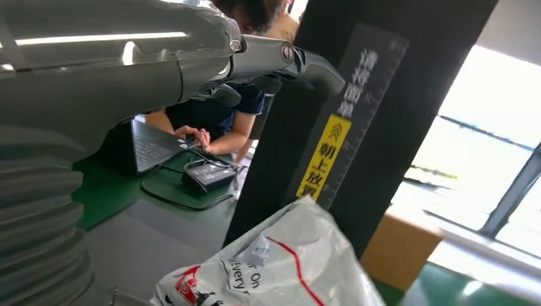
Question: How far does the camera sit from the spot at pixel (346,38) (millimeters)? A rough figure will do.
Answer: Around 227 mm.

